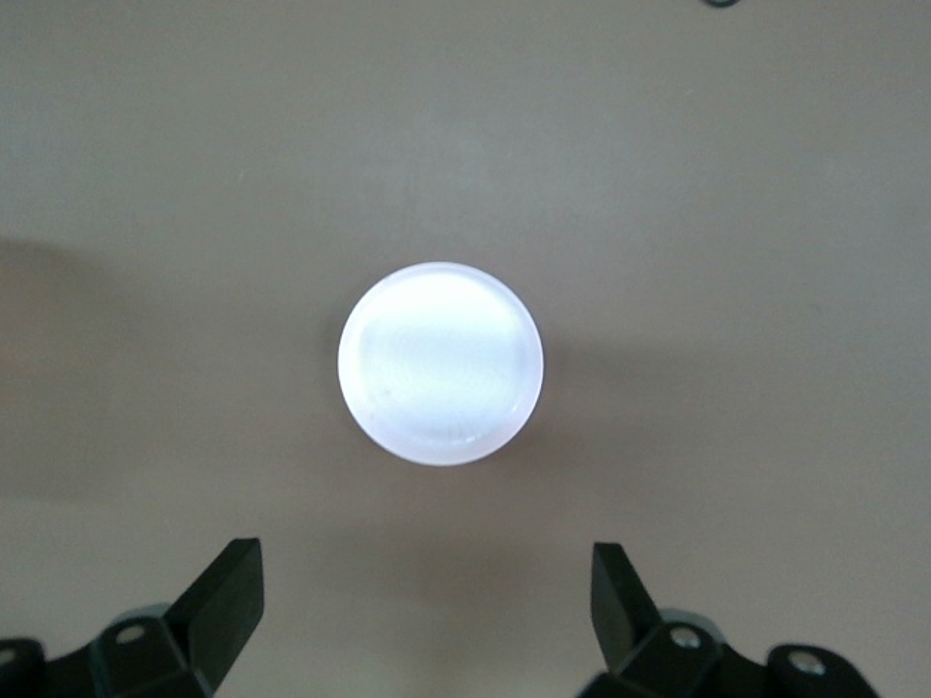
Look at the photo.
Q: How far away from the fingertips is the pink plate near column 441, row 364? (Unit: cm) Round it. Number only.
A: 36
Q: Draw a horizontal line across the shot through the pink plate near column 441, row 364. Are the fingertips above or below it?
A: below
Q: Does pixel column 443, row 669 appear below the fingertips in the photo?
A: yes
